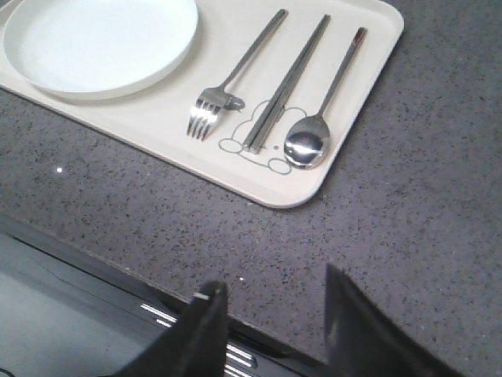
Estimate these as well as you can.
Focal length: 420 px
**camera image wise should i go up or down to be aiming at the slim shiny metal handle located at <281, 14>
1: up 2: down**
1

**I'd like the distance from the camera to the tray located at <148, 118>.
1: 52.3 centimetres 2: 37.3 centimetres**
2

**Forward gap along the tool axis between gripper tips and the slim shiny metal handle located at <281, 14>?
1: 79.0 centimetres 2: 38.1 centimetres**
2

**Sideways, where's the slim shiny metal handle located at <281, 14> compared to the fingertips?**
0.6 centimetres to the right

